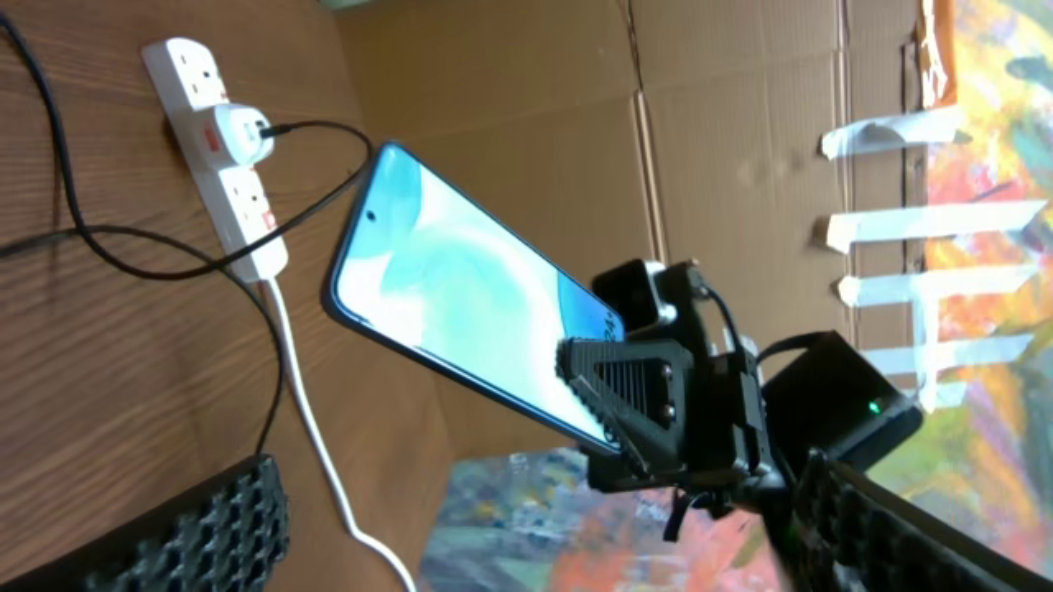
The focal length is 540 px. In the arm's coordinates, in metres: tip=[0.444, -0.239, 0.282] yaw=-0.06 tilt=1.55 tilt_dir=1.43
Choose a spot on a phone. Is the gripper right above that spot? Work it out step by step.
Phone: at (463, 280)
Where the gripper would land: left of the picture
Offset right in the picture ≈ 0.015 m
Offset up in the picture ≈ 0.113 m
Picture right, in the arm's axes = (cos(yaw), sin(yaw)) = (cos(-0.06), sin(-0.06)) = (0.998, -0.060)
Picture up, in the arm's axes = (-sin(yaw), cos(yaw)) = (0.060, 0.998)
Move = offset right × picture right + offset up × picture up = 0.015 × (0.998, -0.060) + 0.113 × (0.060, 0.998) = (0.022, 0.112) m
Target = tip + move = (0.444, -0.239) + (0.022, 0.112) = (0.466, -0.127) m
Distance to move = √(0.022² + 0.112²) = 0.114 m
Lined up (within 0.02 m)? 0.114 ≥ 0.02, so no
